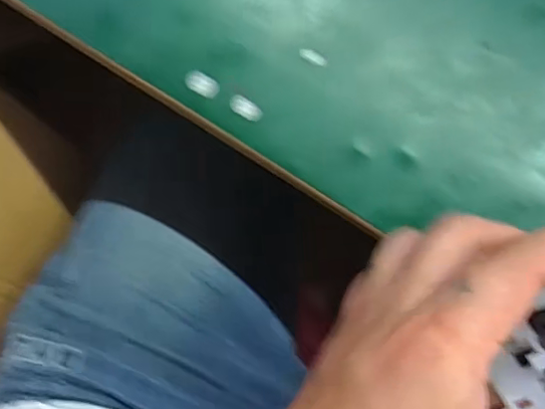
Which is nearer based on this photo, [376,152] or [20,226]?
[376,152]

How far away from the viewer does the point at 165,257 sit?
0.421 m

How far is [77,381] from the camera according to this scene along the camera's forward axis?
38.0 cm

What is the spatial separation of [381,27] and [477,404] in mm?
196

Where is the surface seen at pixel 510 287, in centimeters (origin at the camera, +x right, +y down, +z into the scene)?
(7.5, 2.7, 20.1)

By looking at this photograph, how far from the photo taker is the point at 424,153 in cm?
31.2

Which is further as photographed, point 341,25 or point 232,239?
point 232,239

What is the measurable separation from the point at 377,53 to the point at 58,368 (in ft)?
0.973

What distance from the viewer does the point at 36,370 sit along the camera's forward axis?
0.384 metres

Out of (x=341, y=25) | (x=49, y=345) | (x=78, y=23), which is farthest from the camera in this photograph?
(x=49, y=345)

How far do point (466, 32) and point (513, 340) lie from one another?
0.170m

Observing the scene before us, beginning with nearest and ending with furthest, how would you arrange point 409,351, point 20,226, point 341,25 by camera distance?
1. point 409,351
2. point 341,25
3. point 20,226

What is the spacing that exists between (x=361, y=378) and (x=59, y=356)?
0.270 m

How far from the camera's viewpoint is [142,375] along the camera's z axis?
38.7cm

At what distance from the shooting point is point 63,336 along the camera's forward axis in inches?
15.61

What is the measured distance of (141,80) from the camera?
0.951ft

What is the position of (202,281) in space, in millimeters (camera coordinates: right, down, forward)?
(-54, 58, 422)

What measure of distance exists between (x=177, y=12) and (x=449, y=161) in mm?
165

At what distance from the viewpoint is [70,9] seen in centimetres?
28.2

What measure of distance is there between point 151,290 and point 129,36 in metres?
0.197

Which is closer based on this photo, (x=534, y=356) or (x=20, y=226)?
(x=534, y=356)

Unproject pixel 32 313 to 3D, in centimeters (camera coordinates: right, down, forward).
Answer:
(-18.5, 8.5, 41.1)

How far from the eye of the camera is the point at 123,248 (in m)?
0.417
